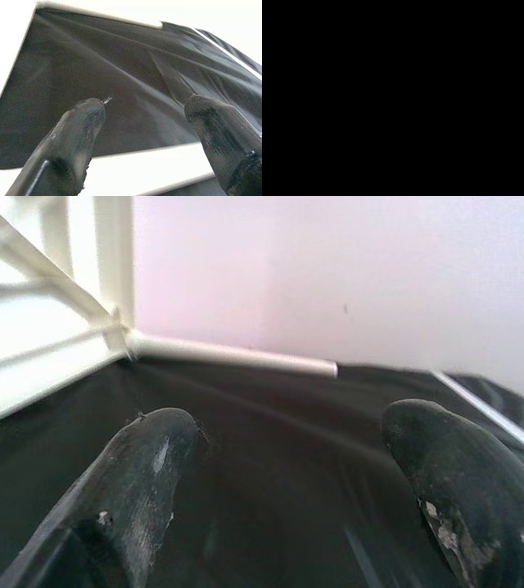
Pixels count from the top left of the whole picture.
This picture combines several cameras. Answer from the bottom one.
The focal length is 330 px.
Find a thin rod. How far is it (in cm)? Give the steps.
Location: (236, 353)
Edges: (127, 342), (336, 375)
Size in pixels = √((336 − 127)² + (375 − 342)²) = 212 px
True size ≈ 35.7 cm
Distance from the camera = focal length × true size / size in pixels = 330 × 35.7 / 212 = 55.6 cm
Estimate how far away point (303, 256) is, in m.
0.608
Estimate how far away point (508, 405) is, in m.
0.546
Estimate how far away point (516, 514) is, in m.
0.057
